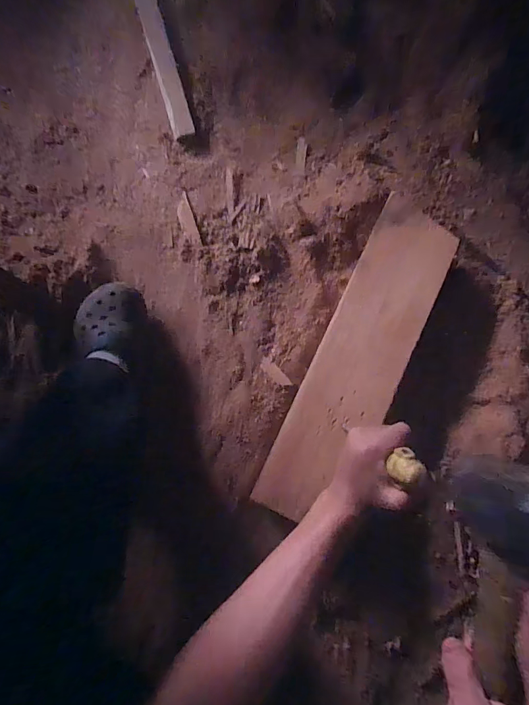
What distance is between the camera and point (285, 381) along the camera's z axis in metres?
0.574

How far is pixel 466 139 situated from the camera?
657 millimetres

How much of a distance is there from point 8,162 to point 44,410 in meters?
0.500

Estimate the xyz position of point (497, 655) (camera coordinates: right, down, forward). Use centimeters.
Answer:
(14.6, 19.1, 23.8)

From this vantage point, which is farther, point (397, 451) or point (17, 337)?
point (17, 337)

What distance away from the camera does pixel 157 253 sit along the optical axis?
64.3 centimetres

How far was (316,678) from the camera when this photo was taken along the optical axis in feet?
1.693

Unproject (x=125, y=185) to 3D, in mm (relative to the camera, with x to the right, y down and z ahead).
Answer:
(-246, -294, 685)

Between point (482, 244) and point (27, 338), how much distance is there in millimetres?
724

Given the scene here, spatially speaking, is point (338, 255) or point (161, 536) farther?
point (338, 255)

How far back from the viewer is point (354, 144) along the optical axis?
670mm

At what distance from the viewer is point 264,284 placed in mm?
629

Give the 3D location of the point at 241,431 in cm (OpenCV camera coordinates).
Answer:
(-3.4, 11.6, 56.2)

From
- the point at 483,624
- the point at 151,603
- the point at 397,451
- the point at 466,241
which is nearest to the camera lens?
the point at 483,624

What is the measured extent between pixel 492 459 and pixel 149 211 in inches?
26.32

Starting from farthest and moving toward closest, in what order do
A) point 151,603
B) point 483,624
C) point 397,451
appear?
point 151,603
point 397,451
point 483,624

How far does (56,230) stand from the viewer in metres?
0.645

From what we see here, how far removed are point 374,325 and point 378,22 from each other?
0.594 metres

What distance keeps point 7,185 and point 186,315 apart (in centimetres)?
38.9

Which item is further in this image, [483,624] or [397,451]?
[397,451]

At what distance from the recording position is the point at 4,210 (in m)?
0.642

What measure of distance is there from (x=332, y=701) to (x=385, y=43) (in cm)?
107.0

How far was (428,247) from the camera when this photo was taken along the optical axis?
0.568 meters
